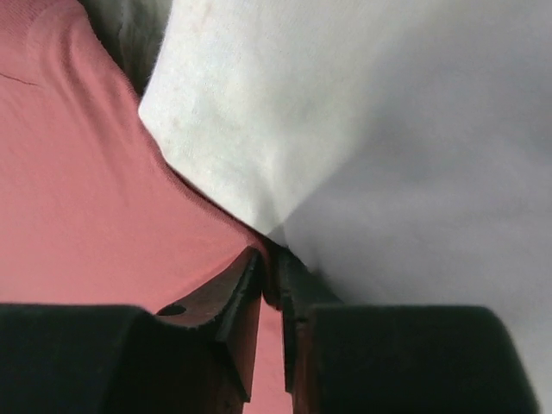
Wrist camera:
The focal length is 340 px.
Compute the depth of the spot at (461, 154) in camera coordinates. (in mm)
Somewhere near 99 mm.
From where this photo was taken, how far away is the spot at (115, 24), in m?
Roughly 0.135 m.
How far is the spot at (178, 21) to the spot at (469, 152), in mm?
~103 mm
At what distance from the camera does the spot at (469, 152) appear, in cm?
I'd say 9.8 cm.
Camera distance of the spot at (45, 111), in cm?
The camera is 17.5 cm from the spot at (45, 111).
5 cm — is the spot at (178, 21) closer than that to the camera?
no
